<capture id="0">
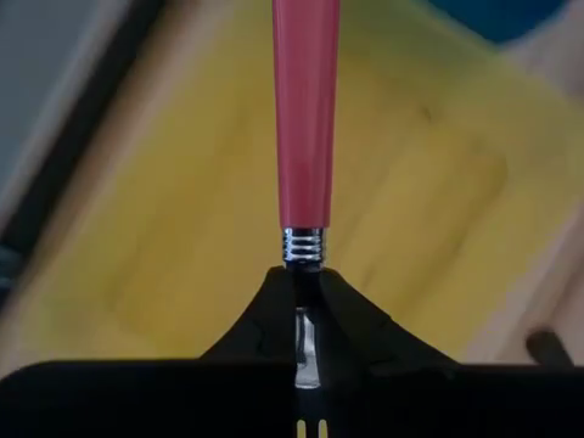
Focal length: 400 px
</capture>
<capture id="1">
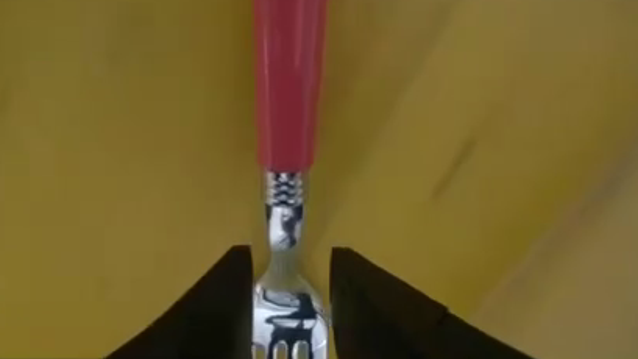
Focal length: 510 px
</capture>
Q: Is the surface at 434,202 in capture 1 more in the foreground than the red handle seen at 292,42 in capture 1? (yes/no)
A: No
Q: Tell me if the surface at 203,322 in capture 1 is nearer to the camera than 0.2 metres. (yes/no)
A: Yes
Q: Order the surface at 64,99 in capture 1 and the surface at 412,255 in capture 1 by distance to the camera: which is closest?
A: The surface at 64,99 in capture 1
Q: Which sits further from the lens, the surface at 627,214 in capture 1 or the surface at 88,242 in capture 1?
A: The surface at 627,214 in capture 1
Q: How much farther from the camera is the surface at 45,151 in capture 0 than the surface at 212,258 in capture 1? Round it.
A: 0.11 metres
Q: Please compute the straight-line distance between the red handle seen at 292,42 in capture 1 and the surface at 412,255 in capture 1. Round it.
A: 0.07 metres
